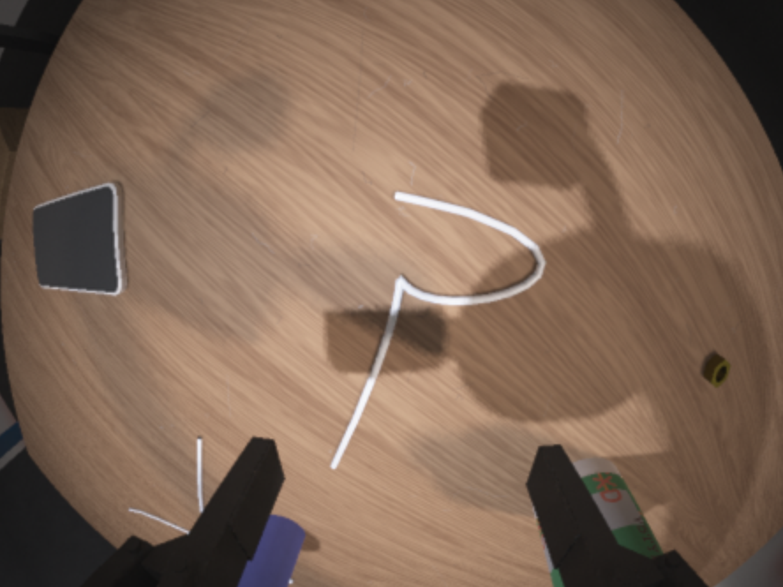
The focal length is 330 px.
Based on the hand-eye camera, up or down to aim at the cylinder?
Down

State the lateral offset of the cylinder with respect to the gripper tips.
Left 3.9 inches

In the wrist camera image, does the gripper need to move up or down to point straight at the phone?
Up

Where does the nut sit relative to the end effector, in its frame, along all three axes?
Right 7.9 inches, up 0.1 inches and forward 2.2 inches

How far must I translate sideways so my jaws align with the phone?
Left 9.1 inches

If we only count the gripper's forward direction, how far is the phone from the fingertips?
Roughly 3.0 inches

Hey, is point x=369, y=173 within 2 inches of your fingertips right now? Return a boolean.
False

